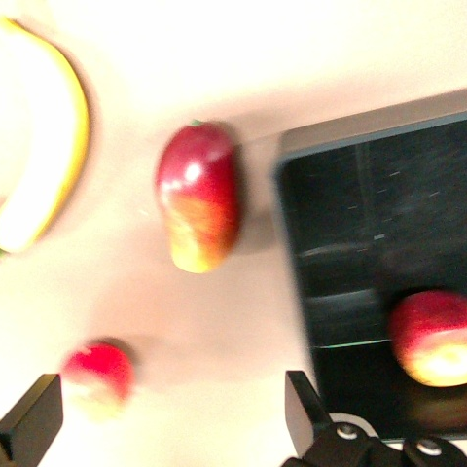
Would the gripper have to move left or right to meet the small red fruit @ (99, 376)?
From what I can see, left.
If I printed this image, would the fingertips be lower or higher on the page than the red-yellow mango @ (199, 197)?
The fingertips are lower in the image.
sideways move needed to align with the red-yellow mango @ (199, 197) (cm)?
It comes to 1.0cm to the right.
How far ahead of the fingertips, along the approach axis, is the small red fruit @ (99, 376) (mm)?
The small red fruit @ (99, 376): 194mm.
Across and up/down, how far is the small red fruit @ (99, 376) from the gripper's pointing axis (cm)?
Go 8.7cm to the left and 9.0cm down.
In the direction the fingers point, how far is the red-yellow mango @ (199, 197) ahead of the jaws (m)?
Close to 0.102m.
